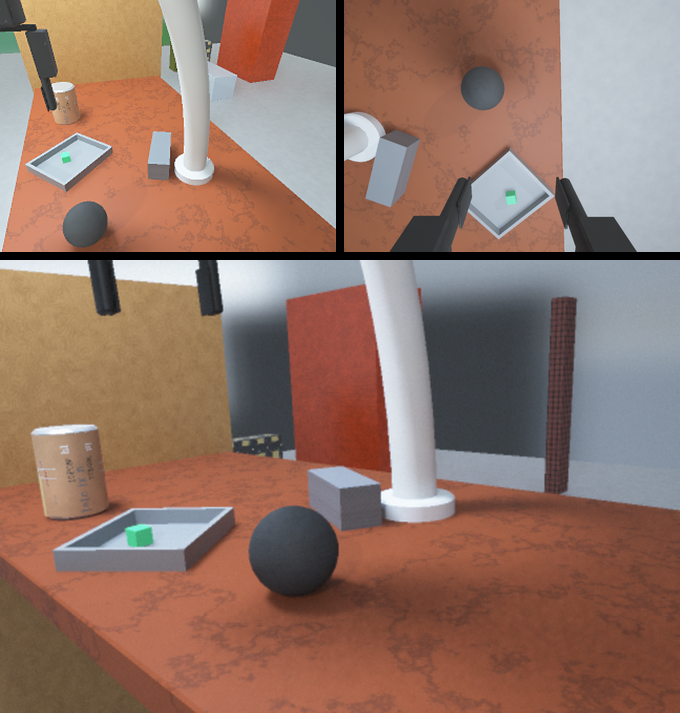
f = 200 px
The distance from the camera to the ball at x=482, y=88 comes out to twenty-eight centimetres.
The distance from the tray at x=495, y=190 to the ball at x=482, y=88 is twenty-one centimetres.
The surface at x=590, y=108 and the block at x=511, y=197 sit about eighty-five centimetres from each other.
In this image, the depth of the surface at x=494, y=130 is roughly thirty-six centimetres.
